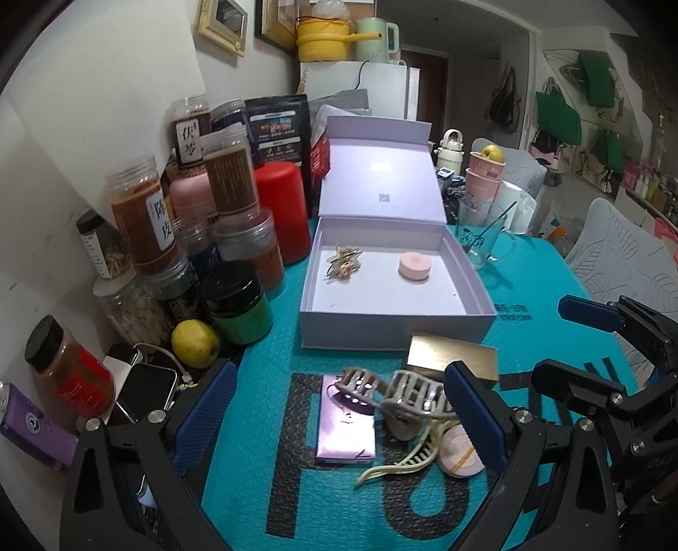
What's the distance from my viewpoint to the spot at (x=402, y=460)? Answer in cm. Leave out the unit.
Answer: 17.9
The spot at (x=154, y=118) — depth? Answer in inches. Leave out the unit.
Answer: 8.4
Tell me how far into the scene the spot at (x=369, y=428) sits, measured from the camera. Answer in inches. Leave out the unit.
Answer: 8.1
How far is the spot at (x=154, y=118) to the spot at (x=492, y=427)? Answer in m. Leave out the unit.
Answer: 0.409
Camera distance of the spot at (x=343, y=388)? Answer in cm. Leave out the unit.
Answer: 21.7
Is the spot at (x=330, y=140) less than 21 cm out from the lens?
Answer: No.
